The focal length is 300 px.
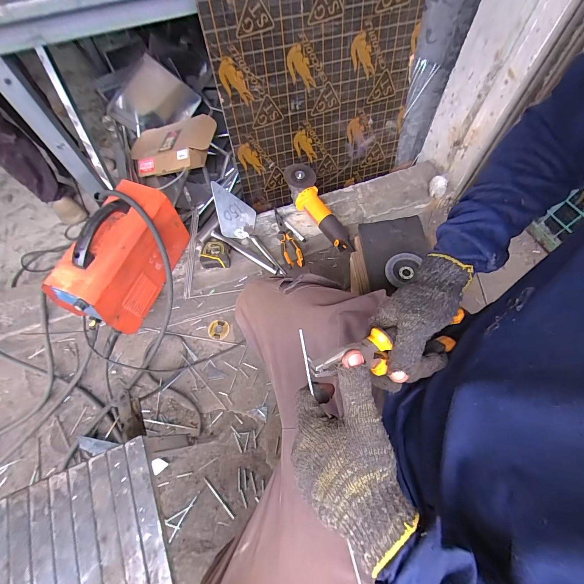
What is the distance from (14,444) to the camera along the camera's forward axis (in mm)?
772

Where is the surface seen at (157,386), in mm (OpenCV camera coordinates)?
(-368, 257, 824)

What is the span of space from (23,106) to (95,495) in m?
0.828

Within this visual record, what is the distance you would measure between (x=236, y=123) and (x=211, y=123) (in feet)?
1.730

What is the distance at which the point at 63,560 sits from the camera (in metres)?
0.364

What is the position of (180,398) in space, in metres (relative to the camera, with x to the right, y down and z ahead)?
(-0.300, 0.287, 0.813)

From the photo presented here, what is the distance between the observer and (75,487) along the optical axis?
395 millimetres

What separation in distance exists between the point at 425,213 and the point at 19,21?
1075 mm

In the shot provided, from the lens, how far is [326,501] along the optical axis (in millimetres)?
260

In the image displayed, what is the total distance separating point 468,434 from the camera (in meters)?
0.279

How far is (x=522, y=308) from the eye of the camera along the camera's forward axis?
0.264m

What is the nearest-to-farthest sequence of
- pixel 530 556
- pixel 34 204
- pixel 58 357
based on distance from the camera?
1. pixel 530 556
2. pixel 58 357
3. pixel 34 204

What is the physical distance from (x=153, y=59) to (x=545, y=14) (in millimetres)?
1220

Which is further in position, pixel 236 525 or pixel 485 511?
pixel 236 525

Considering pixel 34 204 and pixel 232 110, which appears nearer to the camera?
pixel 232 110

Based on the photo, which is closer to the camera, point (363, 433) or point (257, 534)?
point (363, 433)

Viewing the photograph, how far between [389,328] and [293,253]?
2.077 ft

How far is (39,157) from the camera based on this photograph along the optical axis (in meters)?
1.239

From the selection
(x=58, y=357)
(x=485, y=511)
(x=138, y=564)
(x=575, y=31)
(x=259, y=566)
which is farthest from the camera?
(x=58, y=357)

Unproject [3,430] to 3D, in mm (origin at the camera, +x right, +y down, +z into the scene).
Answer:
(-752, 360, 788)

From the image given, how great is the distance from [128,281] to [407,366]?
65.3 cm

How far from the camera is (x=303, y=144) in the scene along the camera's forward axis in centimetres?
91.9

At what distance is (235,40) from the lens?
67.4 centimetres
